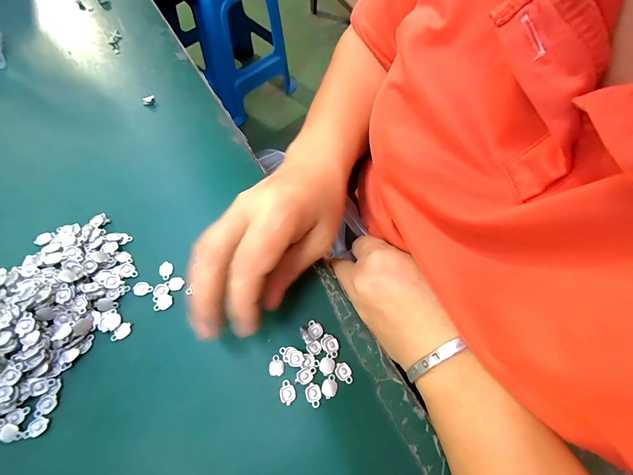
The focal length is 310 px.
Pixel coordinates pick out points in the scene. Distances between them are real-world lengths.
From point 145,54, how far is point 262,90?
0.98 m

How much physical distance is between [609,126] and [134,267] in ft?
0.91

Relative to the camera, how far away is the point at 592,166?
12.7 cm

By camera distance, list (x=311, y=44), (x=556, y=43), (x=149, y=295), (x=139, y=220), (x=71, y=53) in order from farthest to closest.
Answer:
(x=311, y=44), (x=71, y=53), (x=139, y=220), (x=149, y=295), (x=556, y=43)

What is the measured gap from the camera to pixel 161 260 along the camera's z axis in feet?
0.79

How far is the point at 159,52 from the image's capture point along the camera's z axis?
1.193 feet

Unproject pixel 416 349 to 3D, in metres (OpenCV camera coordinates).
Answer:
(0.060, 0.067, 0.185)

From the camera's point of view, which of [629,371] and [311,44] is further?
[311,44]

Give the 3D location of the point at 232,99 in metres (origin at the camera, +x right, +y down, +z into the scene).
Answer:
(-0.320, -0.526, 1.184)

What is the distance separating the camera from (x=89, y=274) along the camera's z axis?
0.22 meters

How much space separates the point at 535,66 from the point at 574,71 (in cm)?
1.4

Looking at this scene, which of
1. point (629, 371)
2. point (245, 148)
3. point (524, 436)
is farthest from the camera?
point (245, 148)

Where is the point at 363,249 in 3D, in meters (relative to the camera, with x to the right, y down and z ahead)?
(0.035, 0.009, 0.231)

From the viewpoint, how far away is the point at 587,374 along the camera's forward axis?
114 millimetres

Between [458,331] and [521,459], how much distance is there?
6.2cm

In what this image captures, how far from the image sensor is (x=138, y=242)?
247 millimetres

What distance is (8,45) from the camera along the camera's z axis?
1.139 ft

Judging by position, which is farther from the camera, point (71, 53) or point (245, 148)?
point (71, 53)

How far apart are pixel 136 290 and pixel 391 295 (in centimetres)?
18.2

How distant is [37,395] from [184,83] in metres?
0.30

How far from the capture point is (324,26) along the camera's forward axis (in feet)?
5.05

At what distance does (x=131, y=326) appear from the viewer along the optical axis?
0.22 m
